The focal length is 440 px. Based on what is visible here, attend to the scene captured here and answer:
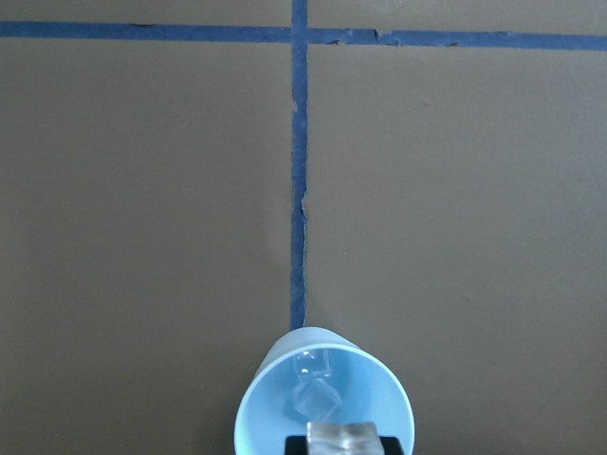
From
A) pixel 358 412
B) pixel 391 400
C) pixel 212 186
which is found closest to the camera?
pixel 391 400

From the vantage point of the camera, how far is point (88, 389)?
260 millimetres

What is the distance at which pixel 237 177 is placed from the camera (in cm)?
26.7

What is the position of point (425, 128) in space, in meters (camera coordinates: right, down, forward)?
(0.075, -0.061, 0.274)

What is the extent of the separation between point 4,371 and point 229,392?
13.3 centimetres

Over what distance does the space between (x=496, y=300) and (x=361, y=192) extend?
10.9 cm

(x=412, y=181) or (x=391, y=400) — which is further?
(x=412, y=181)

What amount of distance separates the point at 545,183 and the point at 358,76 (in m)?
0.137

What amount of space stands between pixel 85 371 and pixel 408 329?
0.196 m

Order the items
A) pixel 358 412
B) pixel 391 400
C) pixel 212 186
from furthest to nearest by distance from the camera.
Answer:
pixel 212 186, pixel 358 412, pixel 391 400

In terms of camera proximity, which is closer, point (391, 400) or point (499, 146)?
point (391, 400)

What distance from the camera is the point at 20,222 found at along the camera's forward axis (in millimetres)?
259

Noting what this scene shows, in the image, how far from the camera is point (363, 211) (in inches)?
10.68

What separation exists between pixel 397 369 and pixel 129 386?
163mm

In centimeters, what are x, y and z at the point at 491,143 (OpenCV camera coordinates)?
(11.8, -5.2, 27.6)

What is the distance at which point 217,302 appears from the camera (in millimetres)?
266

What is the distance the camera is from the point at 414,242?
273mm

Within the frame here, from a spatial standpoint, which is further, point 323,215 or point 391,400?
point 323,215

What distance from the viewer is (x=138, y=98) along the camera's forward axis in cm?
26.3

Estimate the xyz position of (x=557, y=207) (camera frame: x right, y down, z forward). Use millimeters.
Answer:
(161, -12, 279)

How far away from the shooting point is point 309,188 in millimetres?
269

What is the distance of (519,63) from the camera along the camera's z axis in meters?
0.278

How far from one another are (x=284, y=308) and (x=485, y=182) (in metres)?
0.148
